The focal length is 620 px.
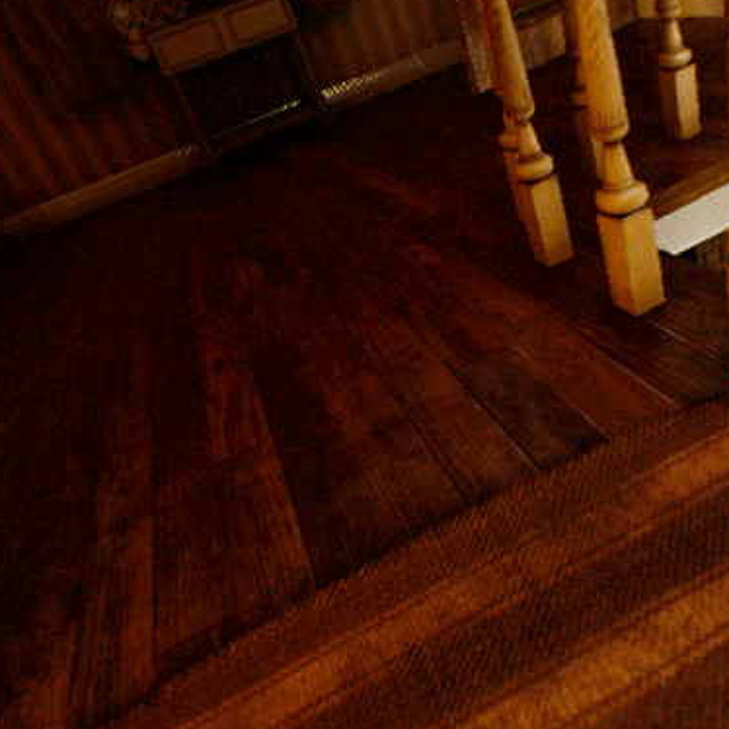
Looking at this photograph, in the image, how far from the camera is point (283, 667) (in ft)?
3.13

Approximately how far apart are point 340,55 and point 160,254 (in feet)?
7.02

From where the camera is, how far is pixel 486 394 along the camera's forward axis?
129 centimetres

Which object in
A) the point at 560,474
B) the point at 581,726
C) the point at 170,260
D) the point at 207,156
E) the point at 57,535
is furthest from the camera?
the point at 207,156

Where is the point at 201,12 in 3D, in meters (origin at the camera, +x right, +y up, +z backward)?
(-0.86, 1.88, -3.17)

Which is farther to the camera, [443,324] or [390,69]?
[390,69]

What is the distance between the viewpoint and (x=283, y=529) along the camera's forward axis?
120 cm

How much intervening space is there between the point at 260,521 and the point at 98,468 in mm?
562

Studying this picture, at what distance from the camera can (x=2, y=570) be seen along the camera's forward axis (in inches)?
55.4

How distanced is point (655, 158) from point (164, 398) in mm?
1668

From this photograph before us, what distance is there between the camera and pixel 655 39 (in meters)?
3.06

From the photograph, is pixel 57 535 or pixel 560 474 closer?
pixel 560 474

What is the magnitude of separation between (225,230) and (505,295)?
64.9 inches

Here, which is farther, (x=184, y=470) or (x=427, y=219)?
(x=427, y=219)

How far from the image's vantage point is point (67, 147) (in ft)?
12.7

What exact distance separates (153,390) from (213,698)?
1015 millimetres

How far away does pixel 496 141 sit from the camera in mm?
2572

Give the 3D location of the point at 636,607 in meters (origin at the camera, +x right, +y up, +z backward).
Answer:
(0.35, -0.30, -0.81)

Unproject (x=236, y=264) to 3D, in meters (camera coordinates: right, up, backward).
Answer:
(-0.48, 0.40, -2.41)

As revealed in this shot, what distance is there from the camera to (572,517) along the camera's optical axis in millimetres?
961

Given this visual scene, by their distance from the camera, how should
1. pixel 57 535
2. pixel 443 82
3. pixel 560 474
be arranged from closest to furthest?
pixel 560 474 < pixel 57 535 < pixel 443 82

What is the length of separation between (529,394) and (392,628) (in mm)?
523

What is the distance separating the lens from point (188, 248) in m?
2.78
